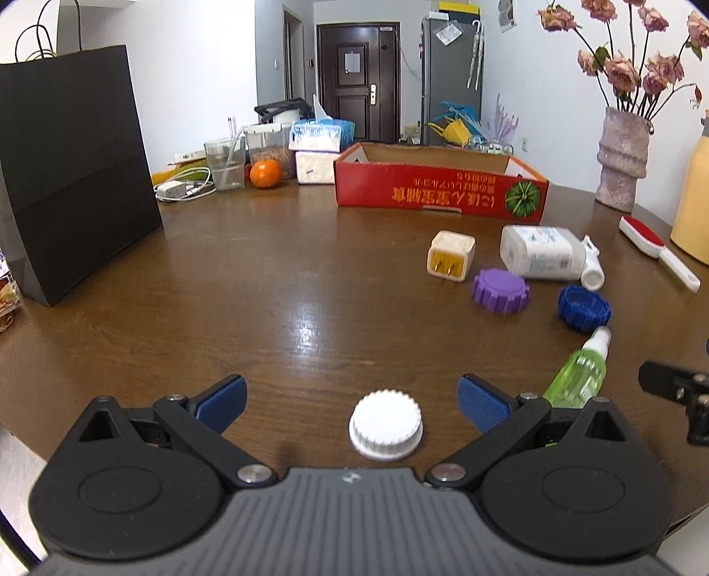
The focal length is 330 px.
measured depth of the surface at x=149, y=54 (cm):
210.6
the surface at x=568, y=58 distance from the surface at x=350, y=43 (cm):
381.2
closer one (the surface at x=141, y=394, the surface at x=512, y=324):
surface at x=141, y=394
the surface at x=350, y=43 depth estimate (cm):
371.7
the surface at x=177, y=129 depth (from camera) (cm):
256.4
